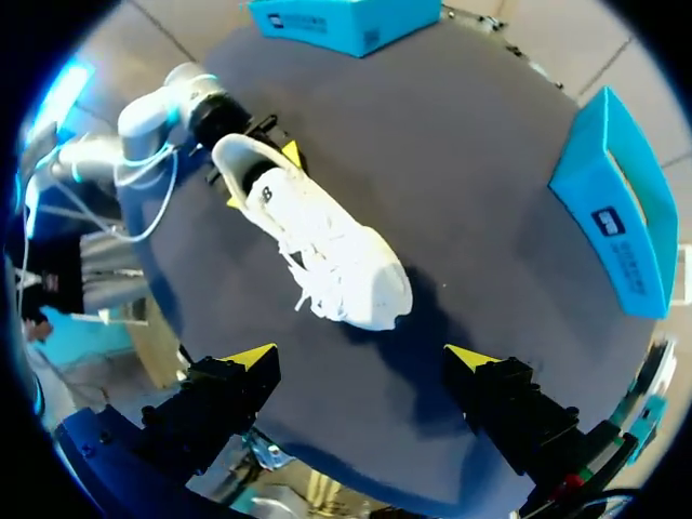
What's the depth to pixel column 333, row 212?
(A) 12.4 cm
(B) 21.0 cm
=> B
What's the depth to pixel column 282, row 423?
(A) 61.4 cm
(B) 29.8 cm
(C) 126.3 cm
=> B
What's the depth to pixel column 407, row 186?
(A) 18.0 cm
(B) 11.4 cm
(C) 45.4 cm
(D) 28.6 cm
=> D
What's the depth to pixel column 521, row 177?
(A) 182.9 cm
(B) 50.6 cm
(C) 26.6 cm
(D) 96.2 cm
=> C
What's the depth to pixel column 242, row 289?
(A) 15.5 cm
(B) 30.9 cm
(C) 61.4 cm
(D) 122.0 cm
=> B
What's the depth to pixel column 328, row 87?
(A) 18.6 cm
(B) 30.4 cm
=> B
